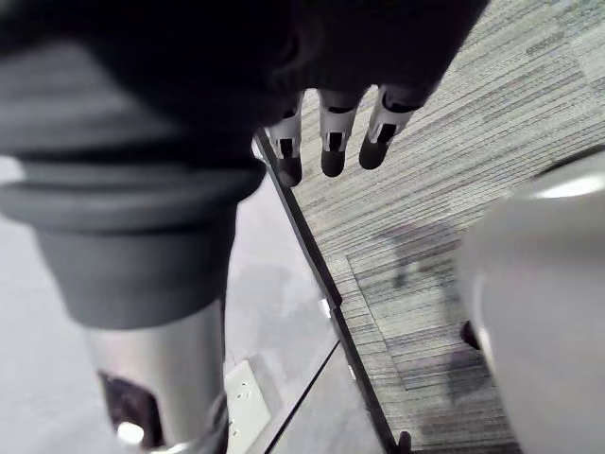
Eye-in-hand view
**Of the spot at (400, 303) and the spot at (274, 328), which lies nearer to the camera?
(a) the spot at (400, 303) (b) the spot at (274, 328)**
b

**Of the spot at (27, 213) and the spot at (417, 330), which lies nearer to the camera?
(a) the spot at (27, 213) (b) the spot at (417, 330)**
a

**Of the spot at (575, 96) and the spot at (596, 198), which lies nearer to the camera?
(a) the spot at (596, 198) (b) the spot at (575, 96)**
a

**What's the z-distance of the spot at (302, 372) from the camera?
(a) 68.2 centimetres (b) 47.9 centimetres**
b

